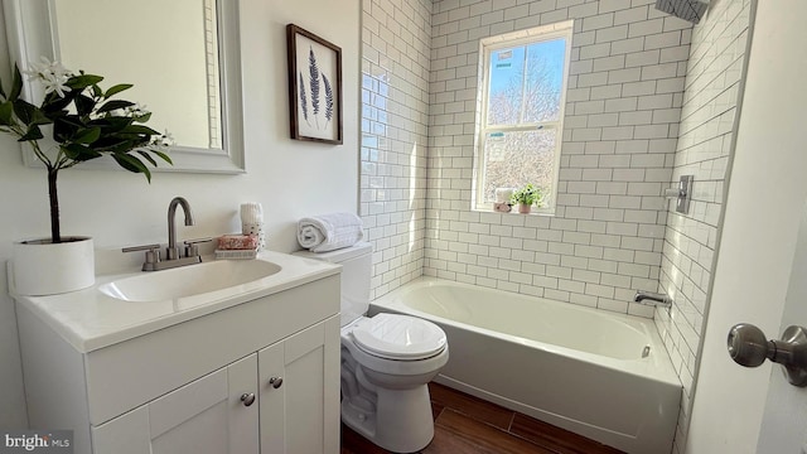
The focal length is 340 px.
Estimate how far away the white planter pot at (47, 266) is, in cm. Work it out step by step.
Edges: (11, 266), (95, 266)
True size ≈ 20.7 cm
Size in pixels = 95 - 11 = 84 px
Distance from the camera = focal length * true size / size in pixels = 340 * 20.7 / 84 = 83.8 cm
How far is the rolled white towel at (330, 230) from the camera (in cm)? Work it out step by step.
Edges: (296, 237), (363, 227)
True size ≈ 32.7 cm
Size in pixels = sqrt((363 - 296)^2 + (237 - 227)^2) = 68 px
Distance from the camera = focal length * true size / size in pixels = 340 * 32.7 / 68 = 163.5 cm
